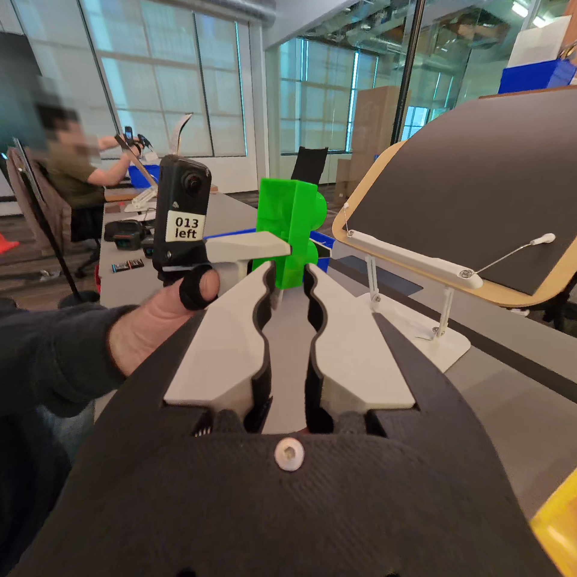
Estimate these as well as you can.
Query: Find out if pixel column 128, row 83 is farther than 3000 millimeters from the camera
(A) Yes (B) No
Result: (A) Yes
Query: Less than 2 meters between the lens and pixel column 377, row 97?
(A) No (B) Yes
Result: (A) No
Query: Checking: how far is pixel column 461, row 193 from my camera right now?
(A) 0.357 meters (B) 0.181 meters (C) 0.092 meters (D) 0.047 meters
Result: (A) 0.357 meters
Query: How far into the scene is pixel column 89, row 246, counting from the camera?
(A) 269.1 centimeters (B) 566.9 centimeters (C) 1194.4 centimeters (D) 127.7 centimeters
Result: (A) 269.1 centimeters
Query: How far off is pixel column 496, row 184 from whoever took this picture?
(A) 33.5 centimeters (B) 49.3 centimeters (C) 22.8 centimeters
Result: (A) 33.5 centimeters
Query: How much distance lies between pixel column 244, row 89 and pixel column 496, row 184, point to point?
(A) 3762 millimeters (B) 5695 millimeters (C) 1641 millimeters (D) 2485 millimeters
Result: (B) 5695 millimeters
